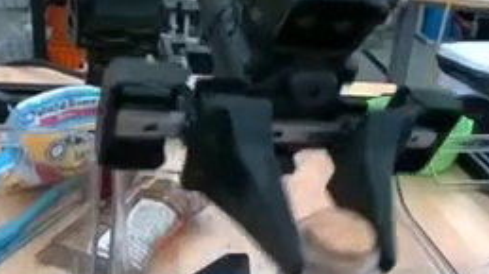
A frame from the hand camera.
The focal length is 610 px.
Would the cork stopper have to shift to the right or to the left to be centred horizontally in the shot?
A: right B: left
B: left

Is the cork stopper over 0.6 inches wide?
A: Yes B: No
A: Yes

